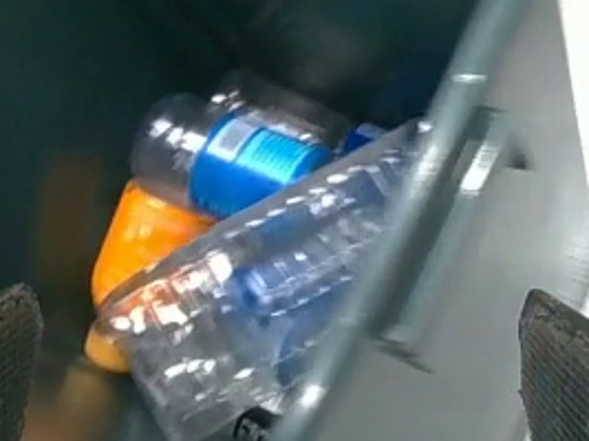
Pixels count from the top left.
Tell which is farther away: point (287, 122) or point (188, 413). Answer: point (287, 122)
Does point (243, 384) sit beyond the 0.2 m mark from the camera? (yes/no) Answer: yes
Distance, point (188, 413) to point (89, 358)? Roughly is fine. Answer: 0.21 m
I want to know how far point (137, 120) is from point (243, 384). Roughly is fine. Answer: 0.24 m
